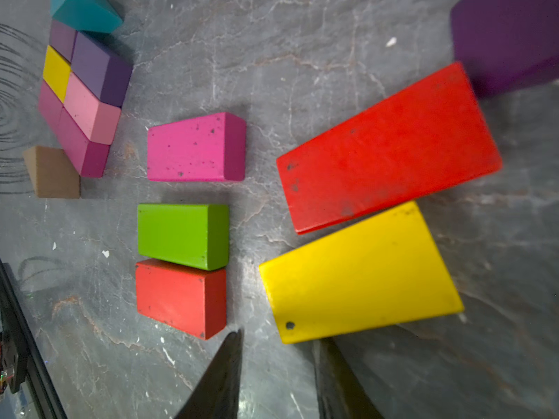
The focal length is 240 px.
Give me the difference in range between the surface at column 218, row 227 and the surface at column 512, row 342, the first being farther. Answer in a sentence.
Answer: The surface at column 218, row 227 is farther by 1.9 inches.
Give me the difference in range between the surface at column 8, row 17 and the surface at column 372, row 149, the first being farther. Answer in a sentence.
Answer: The surface at column 8, row 17 is farther by 10.2 inches.
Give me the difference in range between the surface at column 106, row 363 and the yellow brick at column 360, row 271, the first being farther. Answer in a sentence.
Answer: The surface at column 106, row 363 is farther by 4.7 inches.
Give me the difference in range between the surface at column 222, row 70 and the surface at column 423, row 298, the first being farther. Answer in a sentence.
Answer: The surface at column 222, row 70 is farther by 2.2 inches.
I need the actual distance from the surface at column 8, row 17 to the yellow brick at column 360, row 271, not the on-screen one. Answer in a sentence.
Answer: It comes to 22.0 inches.
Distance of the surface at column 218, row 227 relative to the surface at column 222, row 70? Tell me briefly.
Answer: Around 3.0 inches.
